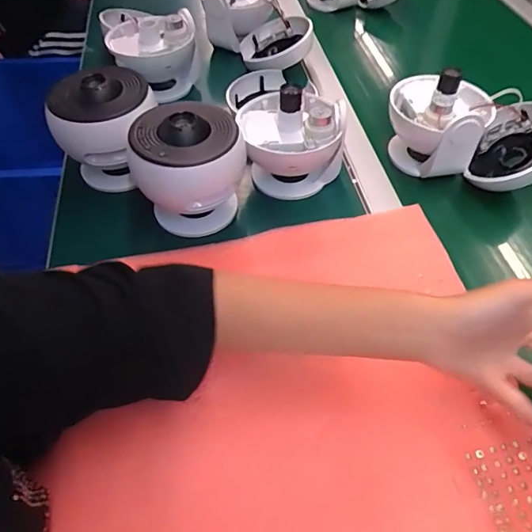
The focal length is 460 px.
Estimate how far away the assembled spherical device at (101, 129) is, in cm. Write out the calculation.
Edge pixels: (108, 66), (108, 193)
Real size ≈ 14.4 cm
Size in the image = 193 − 66 = 127 px
Depth = focal length × real size ÷ size in the image = 460 × 14.4 ÷ 127 = 52.2 cm
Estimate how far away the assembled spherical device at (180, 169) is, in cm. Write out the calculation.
Edge pixels: (187, 101), (187, 238)
Real size ≈ 14.2 cm
Size in the image = 238 − 101 = 137 px
Depth = focal length × real size ÷ size in the image = 460 × 14.2 ÷ 137 = 47.7 cm
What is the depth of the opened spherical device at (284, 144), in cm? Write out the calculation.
Edge pixels: (280, 72), (280, 200)
Real size ≈ 14.8 cm
Size in the image = 200 − 72 = 128 px
Depth = focal length × real size ÷ size in the image = 460 × 14.8 ÷ 128 = 53.2 cm
